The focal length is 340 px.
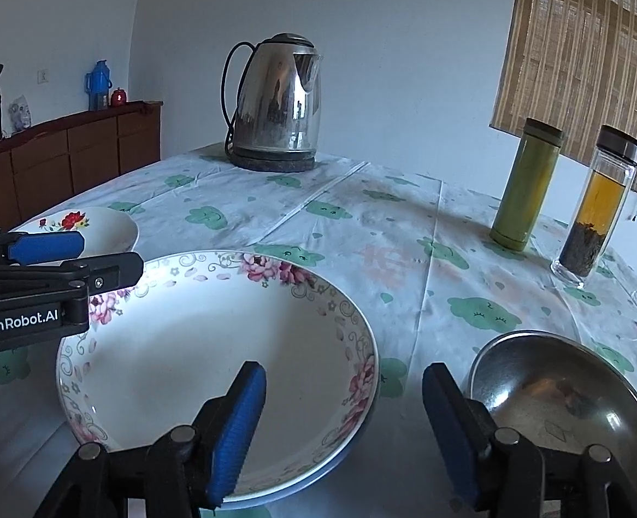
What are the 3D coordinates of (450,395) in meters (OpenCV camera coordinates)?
(0.039, 0.040, 0.088)

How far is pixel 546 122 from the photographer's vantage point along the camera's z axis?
1.35m

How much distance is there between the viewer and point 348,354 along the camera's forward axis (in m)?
0.18

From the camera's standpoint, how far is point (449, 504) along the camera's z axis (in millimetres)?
124

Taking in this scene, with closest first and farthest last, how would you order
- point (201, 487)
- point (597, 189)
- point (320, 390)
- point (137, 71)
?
point (201, 487) < point (320, 390) < point (597, 189) < point (137, 71)

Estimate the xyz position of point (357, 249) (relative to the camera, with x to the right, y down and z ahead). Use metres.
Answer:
(0.039, -0.010, 0.342)

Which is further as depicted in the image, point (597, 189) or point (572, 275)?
point (572, 275)

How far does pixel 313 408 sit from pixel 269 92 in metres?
0.51

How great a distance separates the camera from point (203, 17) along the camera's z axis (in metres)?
1.68

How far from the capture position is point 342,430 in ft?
0.43

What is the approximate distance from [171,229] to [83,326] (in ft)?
0.78

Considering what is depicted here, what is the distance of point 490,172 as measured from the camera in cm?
155.2

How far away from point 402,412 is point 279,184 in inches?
15.46

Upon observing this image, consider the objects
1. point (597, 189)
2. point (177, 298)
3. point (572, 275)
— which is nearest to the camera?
point (177, 298)

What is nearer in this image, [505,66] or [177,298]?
[177,298]

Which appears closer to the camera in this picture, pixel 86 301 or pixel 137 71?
pixel 86 301

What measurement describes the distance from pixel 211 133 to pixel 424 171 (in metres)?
1.36

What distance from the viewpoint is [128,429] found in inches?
5.11

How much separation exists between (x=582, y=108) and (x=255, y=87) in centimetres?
170.0

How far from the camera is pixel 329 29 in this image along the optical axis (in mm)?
1499

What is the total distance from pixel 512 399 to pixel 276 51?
57.3 centimetres

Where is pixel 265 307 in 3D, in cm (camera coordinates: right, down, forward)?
(-3.6, 3.3, 22.6)

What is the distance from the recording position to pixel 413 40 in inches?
54.77
